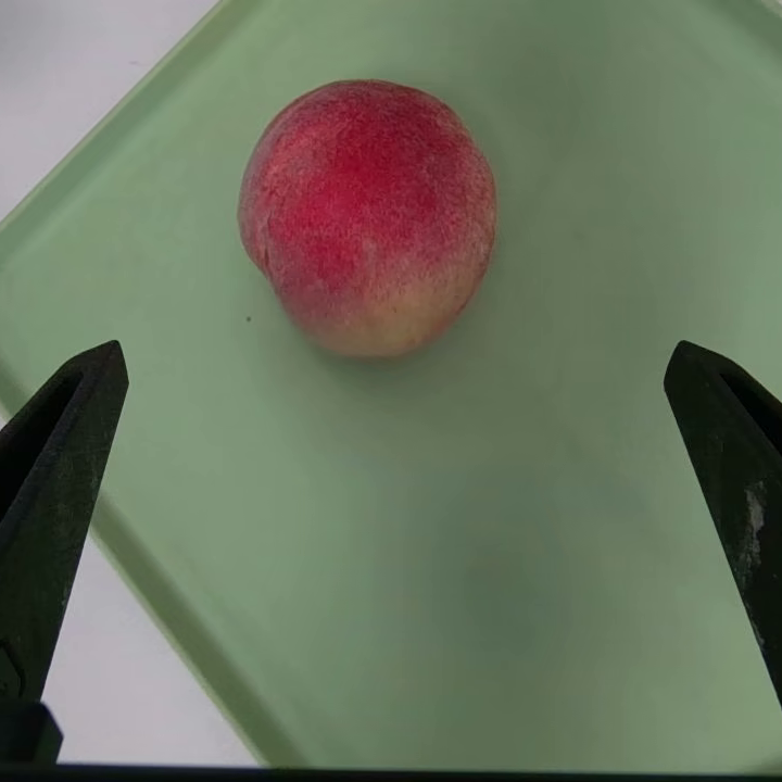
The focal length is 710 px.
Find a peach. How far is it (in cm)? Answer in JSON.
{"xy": [367, 188], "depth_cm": 16.7}
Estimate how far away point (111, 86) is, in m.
0.27
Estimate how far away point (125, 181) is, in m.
0.26
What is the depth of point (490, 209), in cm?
18.7
